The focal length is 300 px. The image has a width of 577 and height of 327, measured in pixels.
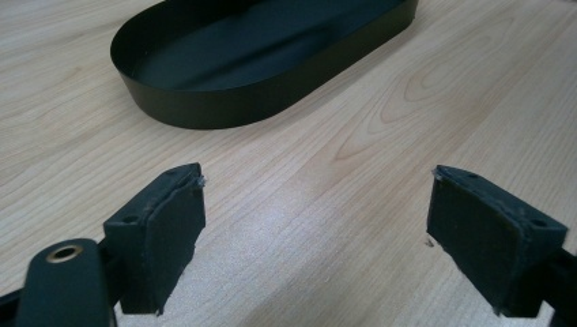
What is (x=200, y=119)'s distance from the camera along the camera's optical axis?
18.6 centimetres

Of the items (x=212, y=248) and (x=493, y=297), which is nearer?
(x=493, y=297)

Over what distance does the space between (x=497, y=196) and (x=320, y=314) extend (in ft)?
0.271

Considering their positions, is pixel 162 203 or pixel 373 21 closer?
pixel 162 203

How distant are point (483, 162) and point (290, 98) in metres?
0.123

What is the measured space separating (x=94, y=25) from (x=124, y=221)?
323mm

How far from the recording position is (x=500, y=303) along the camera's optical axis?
0.067m

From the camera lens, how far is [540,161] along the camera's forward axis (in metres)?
0.168

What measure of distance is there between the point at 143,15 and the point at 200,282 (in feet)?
0.715

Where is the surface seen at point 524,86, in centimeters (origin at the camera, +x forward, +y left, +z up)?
(21.2, -17.0, 5.6)

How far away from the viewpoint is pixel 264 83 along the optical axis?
0.589 ft

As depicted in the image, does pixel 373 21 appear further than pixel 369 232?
Yes

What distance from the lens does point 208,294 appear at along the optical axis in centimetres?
12.7

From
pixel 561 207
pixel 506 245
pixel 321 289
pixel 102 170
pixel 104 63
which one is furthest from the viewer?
pixel 104 63

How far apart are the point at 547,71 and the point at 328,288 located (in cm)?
23.6

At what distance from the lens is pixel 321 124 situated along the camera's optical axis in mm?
193

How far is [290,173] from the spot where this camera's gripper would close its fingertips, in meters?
0.055

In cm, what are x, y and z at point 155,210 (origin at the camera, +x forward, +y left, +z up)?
(6.9, 3.1, -1.1)

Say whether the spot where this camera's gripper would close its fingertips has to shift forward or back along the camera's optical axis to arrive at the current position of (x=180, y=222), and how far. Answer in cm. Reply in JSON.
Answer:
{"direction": "back", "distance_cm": 3.3}

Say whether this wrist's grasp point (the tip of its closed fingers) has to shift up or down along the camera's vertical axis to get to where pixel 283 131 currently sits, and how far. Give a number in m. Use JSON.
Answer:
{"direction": "up", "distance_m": 0.028}

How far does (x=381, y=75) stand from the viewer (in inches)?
8.89

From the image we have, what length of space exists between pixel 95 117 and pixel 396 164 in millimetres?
203

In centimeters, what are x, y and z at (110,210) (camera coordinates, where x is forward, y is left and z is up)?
(15.6, 9.5, -2.5)

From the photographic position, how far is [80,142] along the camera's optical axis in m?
0.190

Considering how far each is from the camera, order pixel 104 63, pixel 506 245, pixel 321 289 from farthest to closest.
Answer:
pixel 104 63 > pixel 321 289 > pixel 506 245

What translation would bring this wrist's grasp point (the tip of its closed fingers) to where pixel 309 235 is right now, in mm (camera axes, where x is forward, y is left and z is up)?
(30, -1, -27)

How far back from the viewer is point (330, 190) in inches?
6.30
